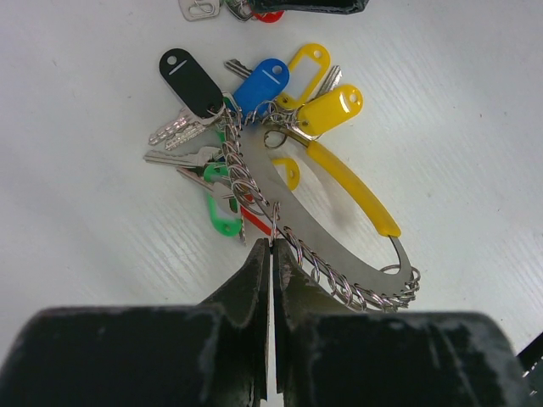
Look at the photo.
Since the yellow tag @ (338,105) won't move, the black tag @ (183,74) must go to the right in the image to meet it.
Moving the blue tag @ (266,82) over to the black tag @ (183,74) requires a horizontal shift in the frame to the left.
